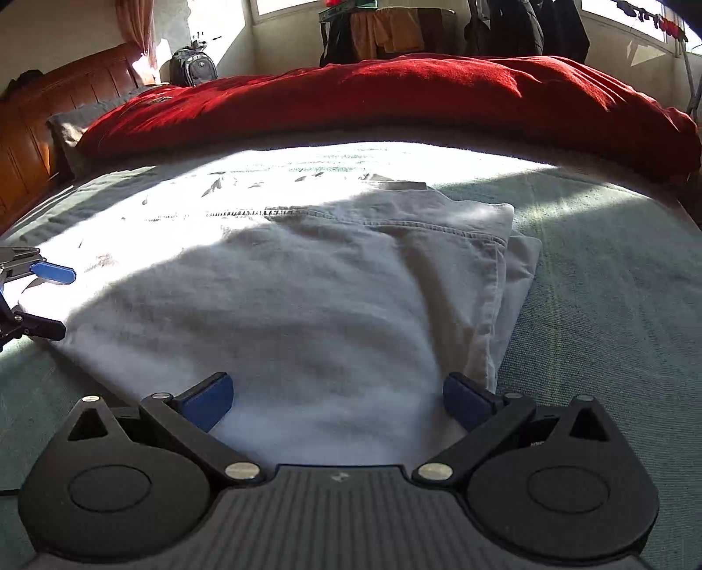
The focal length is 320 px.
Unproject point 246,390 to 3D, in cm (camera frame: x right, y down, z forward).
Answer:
(-4.5, 4.3, 15.0)

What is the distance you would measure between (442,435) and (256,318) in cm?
11.5

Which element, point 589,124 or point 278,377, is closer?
point 278,377

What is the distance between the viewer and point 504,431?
0.069 m

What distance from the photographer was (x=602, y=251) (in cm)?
20.4

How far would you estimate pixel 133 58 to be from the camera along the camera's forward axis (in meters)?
1.101

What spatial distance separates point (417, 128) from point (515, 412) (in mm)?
488

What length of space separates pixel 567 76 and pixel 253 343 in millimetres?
601

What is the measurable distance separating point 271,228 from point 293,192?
64mm

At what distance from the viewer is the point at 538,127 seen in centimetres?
38.1

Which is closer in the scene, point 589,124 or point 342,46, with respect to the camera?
point 589,124

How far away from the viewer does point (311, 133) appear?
514 mm

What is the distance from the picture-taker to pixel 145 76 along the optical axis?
47.69 inches

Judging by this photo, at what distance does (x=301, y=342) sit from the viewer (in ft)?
0.538

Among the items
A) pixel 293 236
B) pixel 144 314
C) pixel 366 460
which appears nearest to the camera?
pixel 366 460

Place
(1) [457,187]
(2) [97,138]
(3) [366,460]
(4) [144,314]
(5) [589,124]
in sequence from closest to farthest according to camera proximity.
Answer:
(3) [366,460], (4) [144,314], (1) [457,187], (5) [589,124], (2) [97,138]

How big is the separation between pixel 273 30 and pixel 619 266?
9.010 feet

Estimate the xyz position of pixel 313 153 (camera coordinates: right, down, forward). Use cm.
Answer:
(-3.5, -20.6, 42.2)

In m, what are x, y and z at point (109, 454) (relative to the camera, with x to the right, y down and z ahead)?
(-0.050, 0.033, 0.052)

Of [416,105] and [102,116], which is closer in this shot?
[416,105]

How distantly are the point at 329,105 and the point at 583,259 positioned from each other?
46.9 centimetres

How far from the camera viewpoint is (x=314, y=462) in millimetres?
123

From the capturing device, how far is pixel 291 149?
0.457 m
